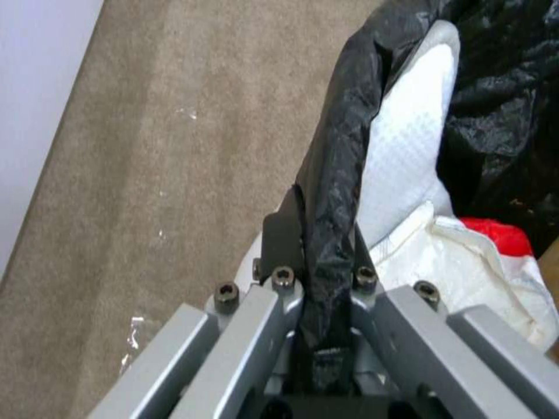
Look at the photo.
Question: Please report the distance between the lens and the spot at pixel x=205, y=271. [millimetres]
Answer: 519 millimetres

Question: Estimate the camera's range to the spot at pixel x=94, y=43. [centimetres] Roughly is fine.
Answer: 62 centimetres

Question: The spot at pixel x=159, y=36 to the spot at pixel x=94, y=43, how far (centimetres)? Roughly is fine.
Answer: 14 centimetres

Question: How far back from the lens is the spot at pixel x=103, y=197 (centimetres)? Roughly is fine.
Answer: 52 centimetres

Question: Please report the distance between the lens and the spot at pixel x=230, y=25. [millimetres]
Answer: 721 millimetres

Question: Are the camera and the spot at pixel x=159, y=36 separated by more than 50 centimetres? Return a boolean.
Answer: True

